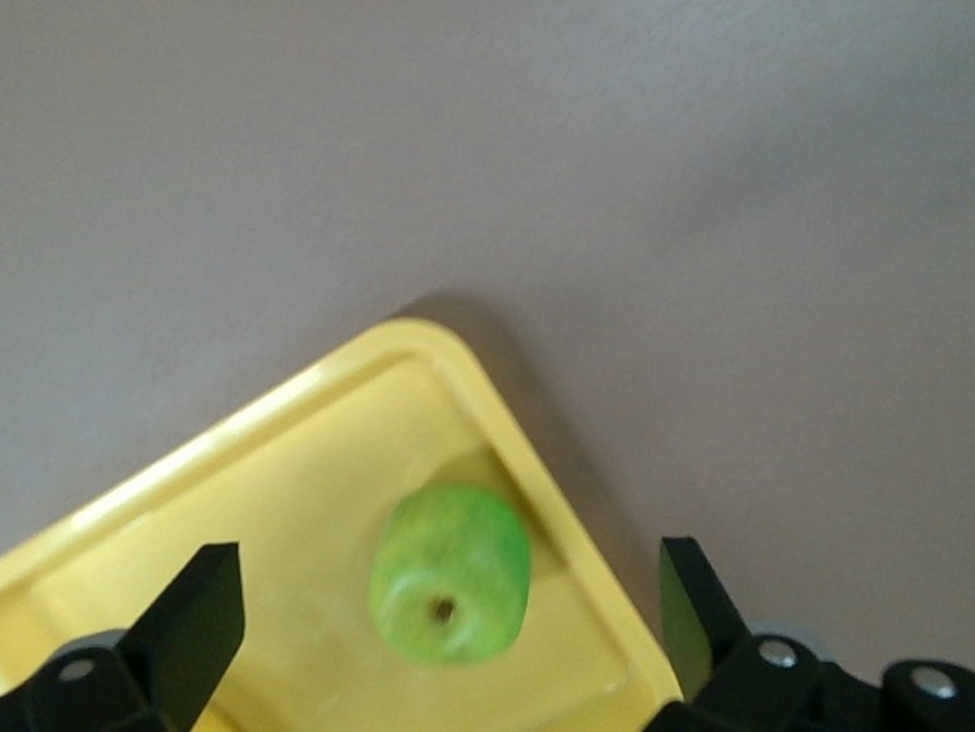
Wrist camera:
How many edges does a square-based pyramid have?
Eight edges.
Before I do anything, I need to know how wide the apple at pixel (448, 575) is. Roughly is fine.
Roughly 73 mm
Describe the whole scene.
A green apple sits inside a shallow yellow tray on a plain grey surface. Two black gripper fingers reach in from the bottom left and bottom right, and most of the surface around the tray is empty.
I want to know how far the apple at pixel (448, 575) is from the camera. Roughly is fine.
Roughly 312 mm
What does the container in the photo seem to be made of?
It seems to be made of smooth, slightly shiny plastic.
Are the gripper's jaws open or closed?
They are open.
